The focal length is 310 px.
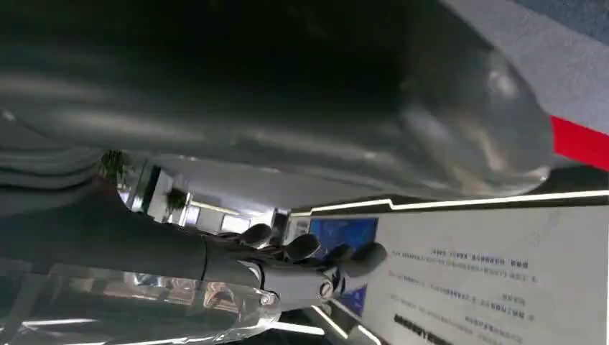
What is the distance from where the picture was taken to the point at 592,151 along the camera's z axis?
41.7 cm
